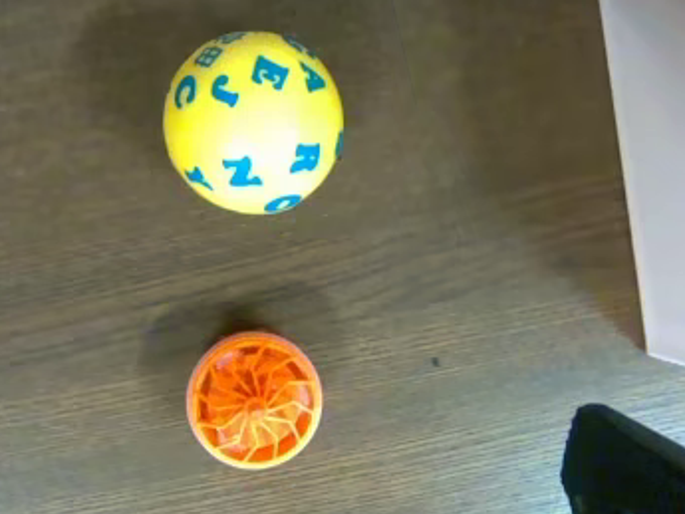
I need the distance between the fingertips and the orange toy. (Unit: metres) Approximately 0.149 m
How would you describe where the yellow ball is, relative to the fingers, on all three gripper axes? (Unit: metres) 0.004 m to the left, 0.009 m up and 0.133 m forward
